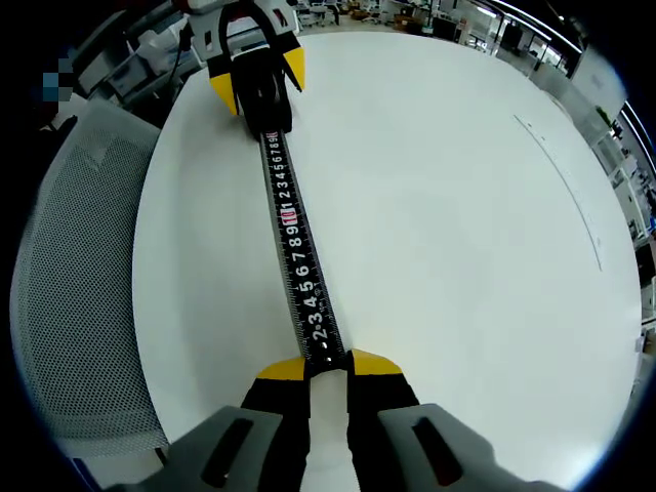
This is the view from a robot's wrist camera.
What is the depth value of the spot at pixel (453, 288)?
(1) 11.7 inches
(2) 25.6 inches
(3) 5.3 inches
3
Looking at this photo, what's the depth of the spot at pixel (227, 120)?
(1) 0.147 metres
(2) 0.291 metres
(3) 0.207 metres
3
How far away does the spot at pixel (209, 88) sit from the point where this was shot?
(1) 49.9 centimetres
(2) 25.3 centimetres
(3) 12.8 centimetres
2
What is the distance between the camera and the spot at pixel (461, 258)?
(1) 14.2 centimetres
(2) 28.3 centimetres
1
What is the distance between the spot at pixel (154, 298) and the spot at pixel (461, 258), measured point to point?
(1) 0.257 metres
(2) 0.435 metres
1
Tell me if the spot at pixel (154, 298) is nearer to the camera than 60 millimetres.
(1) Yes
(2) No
2
